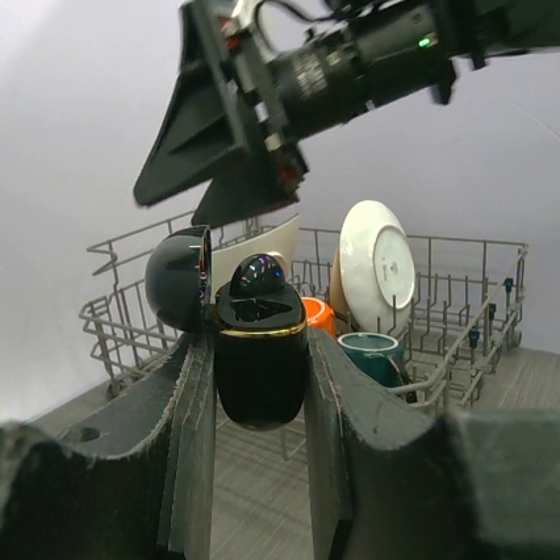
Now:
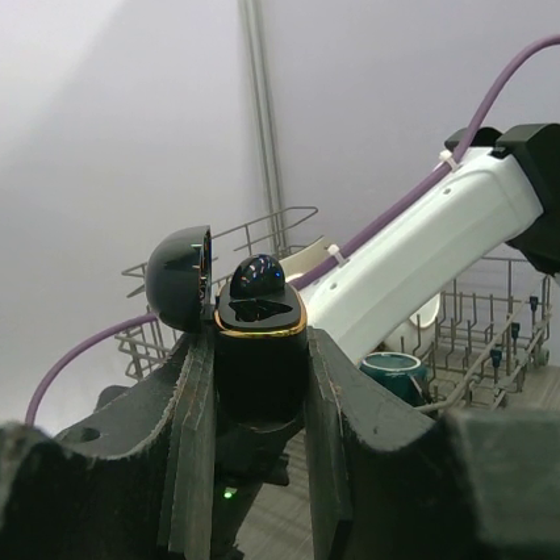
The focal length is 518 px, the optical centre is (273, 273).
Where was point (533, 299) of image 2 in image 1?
[508, 280]
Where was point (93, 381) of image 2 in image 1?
[57, 364]
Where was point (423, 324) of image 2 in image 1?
[399, 304]
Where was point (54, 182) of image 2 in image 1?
[14, 151]
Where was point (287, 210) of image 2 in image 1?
hidden
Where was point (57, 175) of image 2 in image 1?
[16, 144]
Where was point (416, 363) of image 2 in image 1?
[393, 344]
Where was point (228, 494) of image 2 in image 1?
hidden
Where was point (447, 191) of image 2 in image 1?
moved
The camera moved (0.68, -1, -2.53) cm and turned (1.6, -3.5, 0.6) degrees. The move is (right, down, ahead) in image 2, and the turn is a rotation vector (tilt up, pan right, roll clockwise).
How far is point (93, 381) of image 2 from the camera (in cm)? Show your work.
In image 1: (57, 364)
Lens distortion: small
With the camera's turn undone = (57, 364) rotated by (-1.6, 3.5, -0.6) degrees = (93, 379)
Shift in y = 379 - 381 = -2 px, too small to triangulate
Depth by eye ≈ 84.0 cm
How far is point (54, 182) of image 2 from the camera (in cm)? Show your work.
In image 1: (14, 151)
Lens distortion: small
With the camera's turn undone = (14, 151) rotated by (-1.6, 3.5, -0.6) degrees = (53, 172)
Shift in y = 172 - 182 = -10 px
Pixels from centre = 172 - 273 = -101 px
Depth = (focal length * move down - pixels from centre * move ahead) / shift = (518 * (-1) - (-101) * (-2.53)) / (-10) = (-518 - 255.53) / (-10) = -773.53 / (-10) = 77.4 cm
